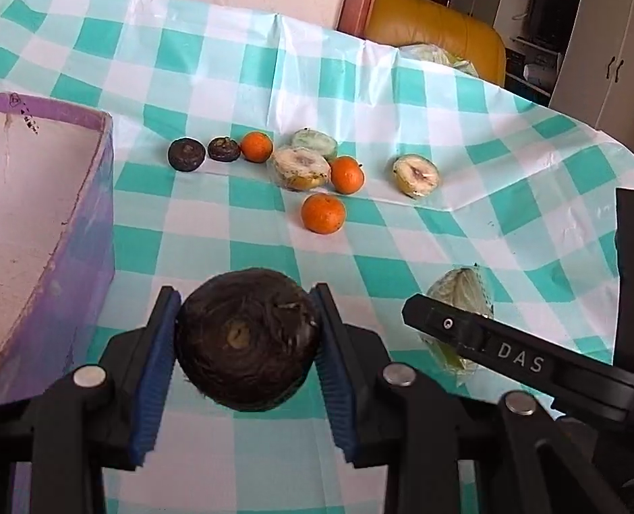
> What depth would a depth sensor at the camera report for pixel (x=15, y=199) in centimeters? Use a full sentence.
Relative to the camera, pixel (x=15, y=199) sits at a depth of 23.7 cm.
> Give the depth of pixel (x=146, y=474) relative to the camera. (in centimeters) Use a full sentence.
From where the picture was taken, pixel (x=146, y=474) is about 17.5 cm away.
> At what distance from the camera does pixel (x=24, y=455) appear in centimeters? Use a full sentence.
The camera's distance to pixel (x=24, y=455) comes out to 6.1 cm.
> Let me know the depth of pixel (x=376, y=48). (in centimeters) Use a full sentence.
Pixel (x=376, y=48) has a depth from the camera of 53.7 cm.
